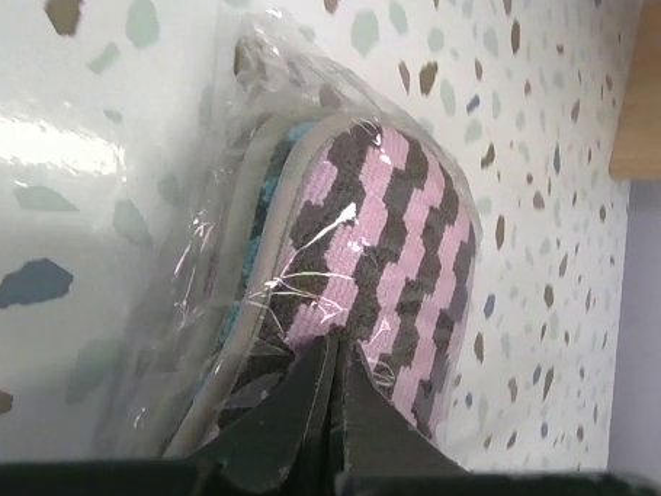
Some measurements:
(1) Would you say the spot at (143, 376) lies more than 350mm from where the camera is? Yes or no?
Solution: no
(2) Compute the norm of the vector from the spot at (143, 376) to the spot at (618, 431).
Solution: around 579mm
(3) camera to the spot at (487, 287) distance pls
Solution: around 330mm
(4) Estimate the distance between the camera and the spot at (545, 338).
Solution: around 403mm
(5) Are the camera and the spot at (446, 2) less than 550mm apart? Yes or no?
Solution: yes
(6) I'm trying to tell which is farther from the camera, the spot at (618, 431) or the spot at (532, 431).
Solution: the spot at (618, 431)
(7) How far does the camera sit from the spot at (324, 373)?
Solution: around 117mm
